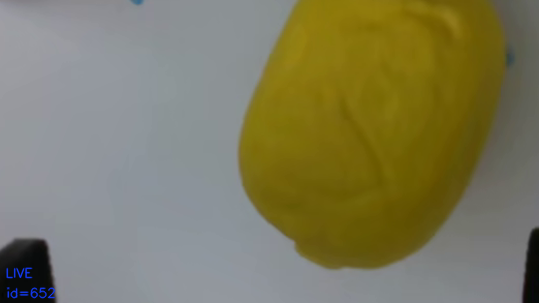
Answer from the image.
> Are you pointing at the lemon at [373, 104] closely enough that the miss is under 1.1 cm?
No
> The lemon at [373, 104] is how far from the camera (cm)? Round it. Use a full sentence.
In camera coordinates, the lemon at [373, 104] has a depth of 15 cm.
